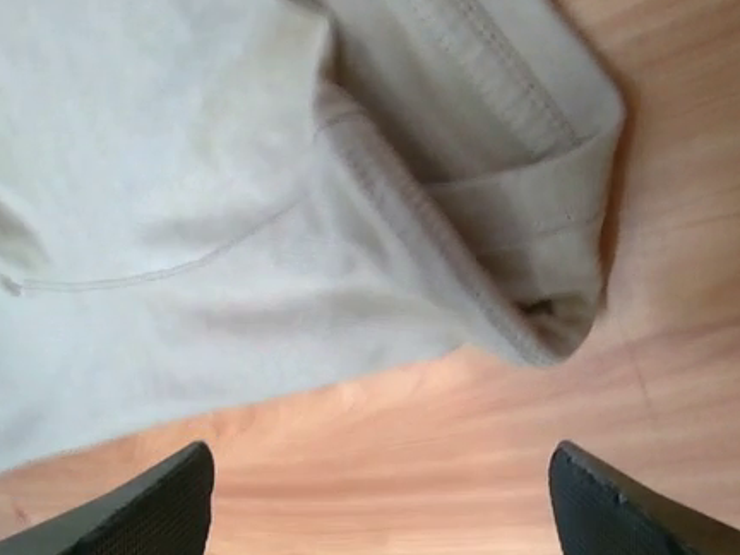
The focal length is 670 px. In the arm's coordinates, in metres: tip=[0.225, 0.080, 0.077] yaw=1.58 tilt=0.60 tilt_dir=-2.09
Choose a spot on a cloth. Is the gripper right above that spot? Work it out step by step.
Cloth: pixel (160, 190)
Where the gripper would land: (490, 337)
Gap right in the picture ~ -0.127 m
Gap up in the picture ~ 0.024 m
Picture right, in the arm's axes = (cos(yaw), sin(yaw)) = (cos(1.58), sin(1.58)) = (-0.009, 1.000)
Picture up, in the arm's axes = (-sin(yaw), cos(yaw)) = (-1.000, -0.009)
Move = gap right * picture right + gap up * picture up = -0.127 * (-0.009, 1.000) + 0.024 * (-1.000, -0.009) = (-0.023, -0.127) m
Goal = tip + move = (0.225, 0.080) + (-0.023, -0.127) = (0.202, -0.047) m
Length of the move = sqrt((-0.023)**2 + (-0.127)**2) = 0.129 m
Lined up (within 0.02 m)? 0.129 >= 0.02, so no
